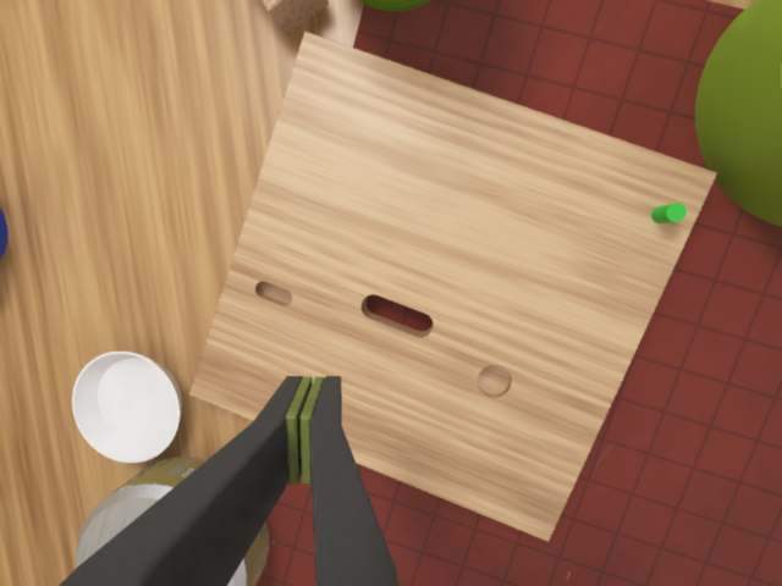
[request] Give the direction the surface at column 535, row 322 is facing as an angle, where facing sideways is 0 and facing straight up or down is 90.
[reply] 90 deg
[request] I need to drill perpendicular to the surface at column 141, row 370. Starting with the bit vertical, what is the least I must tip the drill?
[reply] 0 deg
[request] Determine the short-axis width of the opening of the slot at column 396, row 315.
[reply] 11 mm
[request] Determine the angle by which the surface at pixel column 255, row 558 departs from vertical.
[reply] 0 deg
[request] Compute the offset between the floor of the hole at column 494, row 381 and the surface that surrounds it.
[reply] 5 mm
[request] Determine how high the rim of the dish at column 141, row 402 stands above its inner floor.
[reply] 10 mm
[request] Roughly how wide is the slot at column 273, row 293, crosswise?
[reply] 8 mm
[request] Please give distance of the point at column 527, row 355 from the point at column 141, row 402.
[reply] 196 mm
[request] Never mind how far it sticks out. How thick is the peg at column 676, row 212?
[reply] 7 mm
